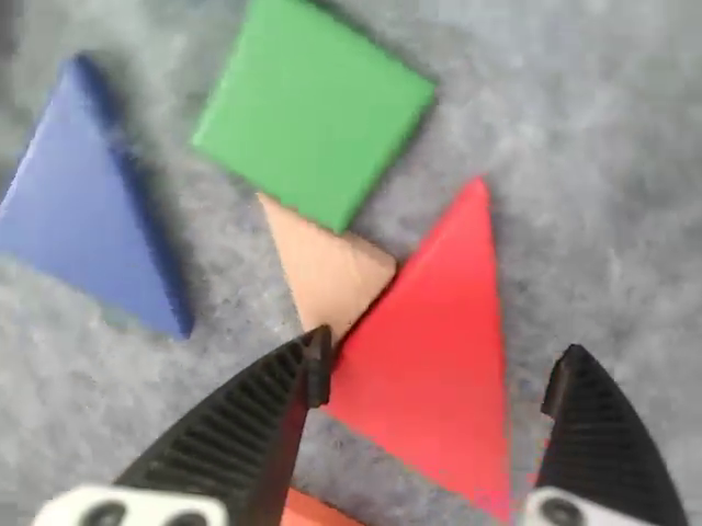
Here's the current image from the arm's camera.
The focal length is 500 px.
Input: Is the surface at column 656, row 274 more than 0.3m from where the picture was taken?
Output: No
